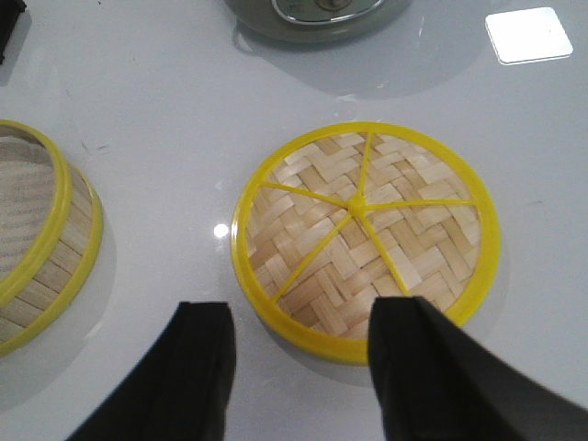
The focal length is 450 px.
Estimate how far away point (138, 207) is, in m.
0.447
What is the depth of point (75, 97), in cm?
54.3
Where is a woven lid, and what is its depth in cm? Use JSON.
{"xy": [362, 211], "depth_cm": 36.3}
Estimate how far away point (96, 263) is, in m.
0.420
